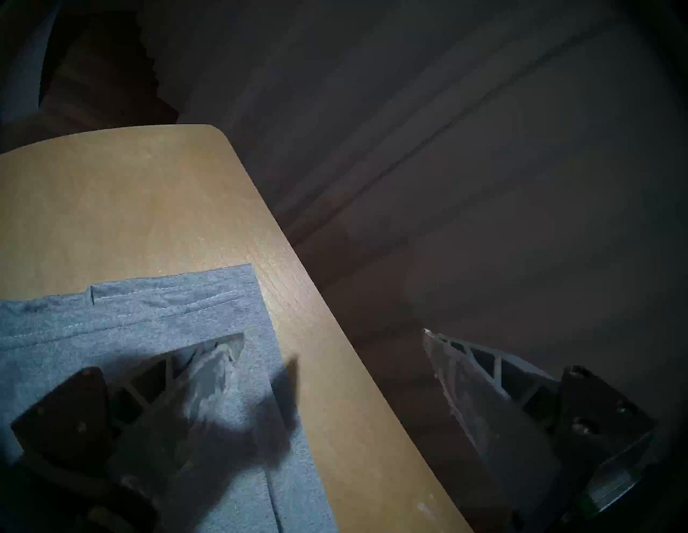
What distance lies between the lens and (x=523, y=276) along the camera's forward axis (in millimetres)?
618

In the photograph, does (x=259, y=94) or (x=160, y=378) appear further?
(x=259, y=94)

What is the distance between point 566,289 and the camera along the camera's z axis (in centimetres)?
56.6

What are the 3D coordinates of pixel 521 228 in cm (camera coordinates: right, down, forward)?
(43.6, -8.7, 58.5)

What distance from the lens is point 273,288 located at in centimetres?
24.6

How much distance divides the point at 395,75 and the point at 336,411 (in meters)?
0.722

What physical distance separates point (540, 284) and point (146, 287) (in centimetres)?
77.0

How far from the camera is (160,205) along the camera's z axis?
201 mm

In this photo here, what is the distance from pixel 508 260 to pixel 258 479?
690 mm

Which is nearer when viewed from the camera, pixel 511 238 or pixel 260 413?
pixel 260 413

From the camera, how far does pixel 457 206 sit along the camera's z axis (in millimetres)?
648

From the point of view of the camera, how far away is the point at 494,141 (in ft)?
1.801

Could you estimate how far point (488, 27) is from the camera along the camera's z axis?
1.483 feet

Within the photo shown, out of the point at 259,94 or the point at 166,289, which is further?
the point at 259,94

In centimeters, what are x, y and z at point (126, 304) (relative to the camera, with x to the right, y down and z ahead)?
(-13.8, 2.6, 15.3)

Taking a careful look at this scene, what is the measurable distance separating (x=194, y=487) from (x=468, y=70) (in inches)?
31.06

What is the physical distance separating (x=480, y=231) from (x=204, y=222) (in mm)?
632

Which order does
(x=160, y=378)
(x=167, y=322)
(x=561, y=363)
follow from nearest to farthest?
(x=160, y=378)
(x=167, y=322)
(x=561, y=363)

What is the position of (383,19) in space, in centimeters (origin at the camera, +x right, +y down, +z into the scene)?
(11.1, -60.9, 55.2)

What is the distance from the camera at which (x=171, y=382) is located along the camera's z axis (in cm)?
7.2

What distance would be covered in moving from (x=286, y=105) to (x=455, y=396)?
2.996 feet

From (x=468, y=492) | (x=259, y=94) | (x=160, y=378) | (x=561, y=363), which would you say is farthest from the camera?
(x=468, y=492)

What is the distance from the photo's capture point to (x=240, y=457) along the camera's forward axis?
6.40 inches
